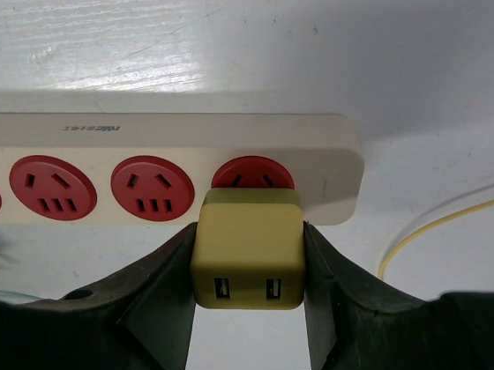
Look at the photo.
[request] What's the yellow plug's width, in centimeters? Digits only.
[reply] 3.8
